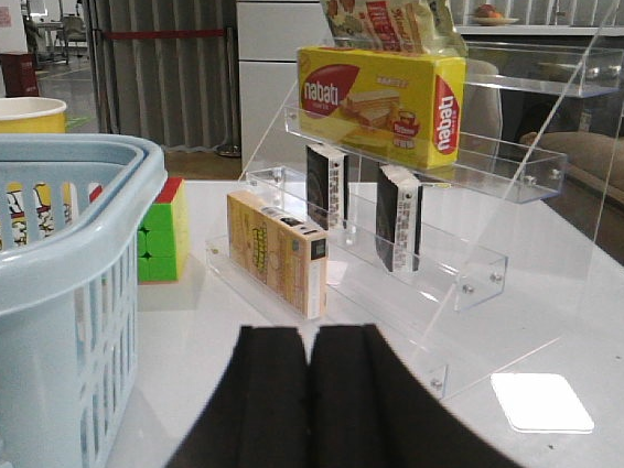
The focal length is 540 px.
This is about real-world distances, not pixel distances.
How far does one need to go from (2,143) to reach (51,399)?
0.215 m

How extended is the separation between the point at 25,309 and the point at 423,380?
0.276m

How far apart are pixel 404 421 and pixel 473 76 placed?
43.0 centimetres

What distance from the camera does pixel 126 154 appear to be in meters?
0.375

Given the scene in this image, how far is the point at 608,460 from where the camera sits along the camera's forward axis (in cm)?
36.3

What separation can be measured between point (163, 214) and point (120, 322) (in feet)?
0.712

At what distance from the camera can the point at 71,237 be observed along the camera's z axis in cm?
21.9

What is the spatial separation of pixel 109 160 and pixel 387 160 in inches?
9.55

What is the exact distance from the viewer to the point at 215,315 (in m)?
0.515

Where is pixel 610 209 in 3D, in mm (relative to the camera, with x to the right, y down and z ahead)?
(665, -55, 1238)

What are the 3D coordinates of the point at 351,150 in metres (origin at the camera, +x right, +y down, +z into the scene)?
(0.039, -0.083, 0.534)

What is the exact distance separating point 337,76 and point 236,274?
0.233m

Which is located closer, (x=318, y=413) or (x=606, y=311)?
(x=318, y=413)

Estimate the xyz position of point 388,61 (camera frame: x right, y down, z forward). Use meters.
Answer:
(0.066, -0.149, 0.465)

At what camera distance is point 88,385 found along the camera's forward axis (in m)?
0.281

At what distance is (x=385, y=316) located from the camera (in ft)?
1.709

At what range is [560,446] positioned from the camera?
1.228ft

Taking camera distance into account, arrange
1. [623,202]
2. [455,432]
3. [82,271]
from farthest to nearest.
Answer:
[623,202], [82,271], [455,432]

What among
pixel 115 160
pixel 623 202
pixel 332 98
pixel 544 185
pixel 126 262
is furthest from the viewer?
pixel 623 202

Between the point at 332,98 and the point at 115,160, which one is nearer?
the point at 115,160

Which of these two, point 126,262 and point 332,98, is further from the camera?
point 332,98

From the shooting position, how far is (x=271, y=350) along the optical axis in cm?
10.3

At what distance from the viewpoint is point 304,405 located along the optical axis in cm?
8.9
